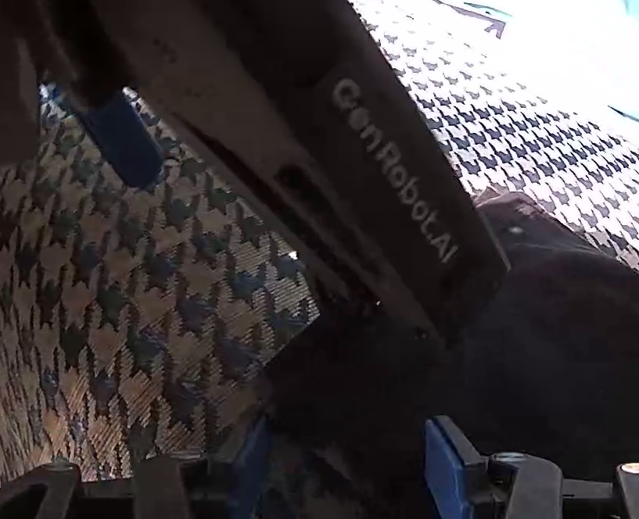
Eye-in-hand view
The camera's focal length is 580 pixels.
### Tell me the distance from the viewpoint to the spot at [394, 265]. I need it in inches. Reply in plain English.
Roughly 3.2 inches.

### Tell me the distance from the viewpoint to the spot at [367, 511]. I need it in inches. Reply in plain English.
Roughly 5.9 inches.

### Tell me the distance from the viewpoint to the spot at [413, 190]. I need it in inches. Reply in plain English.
Roughly 3.1 inches.

